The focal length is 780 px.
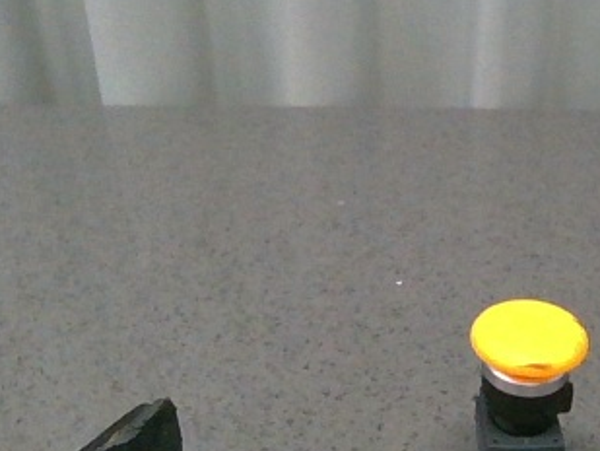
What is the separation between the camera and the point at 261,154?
1.987 feet

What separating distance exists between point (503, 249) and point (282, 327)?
5.69 inches

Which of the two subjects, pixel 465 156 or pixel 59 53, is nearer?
pixel 465 156

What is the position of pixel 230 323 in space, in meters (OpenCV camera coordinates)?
(-0.034, 0.050, 0.399)

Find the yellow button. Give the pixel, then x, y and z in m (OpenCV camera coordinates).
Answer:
[525,401], at (0.073, 0.057, 0.244)

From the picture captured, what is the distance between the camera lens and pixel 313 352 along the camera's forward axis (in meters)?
0.371

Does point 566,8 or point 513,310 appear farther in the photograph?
point 566,8

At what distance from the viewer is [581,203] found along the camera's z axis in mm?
494

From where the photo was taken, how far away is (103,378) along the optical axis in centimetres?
36.7

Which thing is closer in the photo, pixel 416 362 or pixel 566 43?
pixel 416 362

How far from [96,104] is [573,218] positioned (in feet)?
1.497

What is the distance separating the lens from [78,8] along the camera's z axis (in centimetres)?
69.8

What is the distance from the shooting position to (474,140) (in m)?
0.609

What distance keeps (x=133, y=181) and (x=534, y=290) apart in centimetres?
30.1

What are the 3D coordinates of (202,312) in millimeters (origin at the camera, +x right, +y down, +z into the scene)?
(-49, 45, 411)

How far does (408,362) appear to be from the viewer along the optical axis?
357 millimetres

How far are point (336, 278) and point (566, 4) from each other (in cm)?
35.7

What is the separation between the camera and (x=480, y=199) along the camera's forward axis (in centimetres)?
50.9
